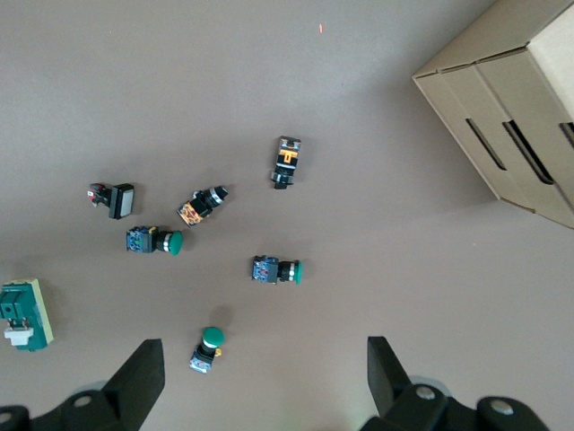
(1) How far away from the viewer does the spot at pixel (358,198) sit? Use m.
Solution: about 0.545 metres
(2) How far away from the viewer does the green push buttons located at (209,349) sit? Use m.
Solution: about 0.590 metres
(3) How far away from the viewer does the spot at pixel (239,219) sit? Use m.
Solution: about 0.553 metres
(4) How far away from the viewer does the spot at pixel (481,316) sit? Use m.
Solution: about 0.611 metres
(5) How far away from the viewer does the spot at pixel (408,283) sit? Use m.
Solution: about 0.590 metres
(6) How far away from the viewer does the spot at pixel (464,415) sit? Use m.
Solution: about 0.100 metres
